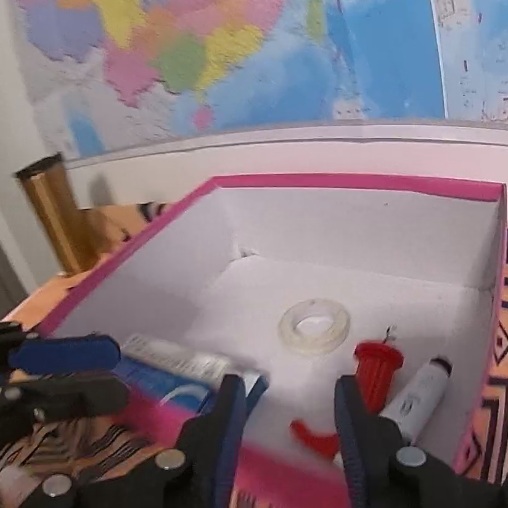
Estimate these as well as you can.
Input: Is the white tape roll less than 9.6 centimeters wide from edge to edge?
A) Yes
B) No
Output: A)
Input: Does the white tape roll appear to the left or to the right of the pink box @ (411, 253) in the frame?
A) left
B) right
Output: A)
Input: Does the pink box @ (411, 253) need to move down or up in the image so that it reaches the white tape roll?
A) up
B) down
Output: B)
